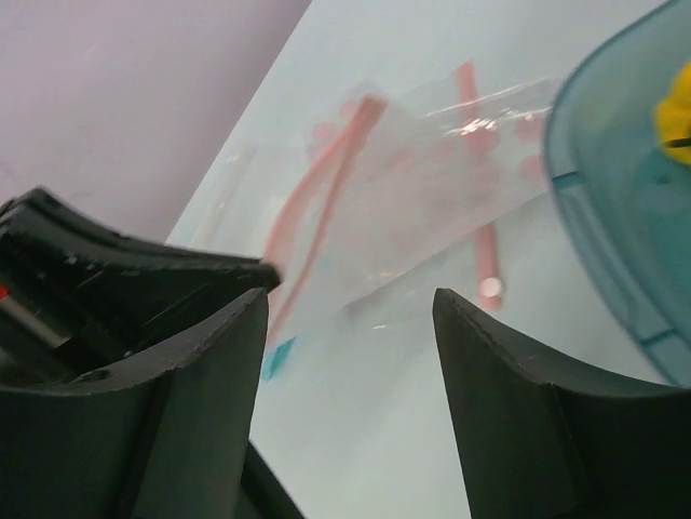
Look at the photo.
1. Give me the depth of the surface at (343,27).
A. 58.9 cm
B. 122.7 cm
A
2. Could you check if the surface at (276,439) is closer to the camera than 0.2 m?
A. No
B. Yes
A
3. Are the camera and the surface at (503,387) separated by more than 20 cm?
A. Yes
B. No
B
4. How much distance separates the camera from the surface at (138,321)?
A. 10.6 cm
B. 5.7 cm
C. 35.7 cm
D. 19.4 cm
D
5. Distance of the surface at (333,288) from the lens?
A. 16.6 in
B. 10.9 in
A
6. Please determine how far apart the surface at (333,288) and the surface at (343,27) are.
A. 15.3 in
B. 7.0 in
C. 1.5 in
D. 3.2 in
A
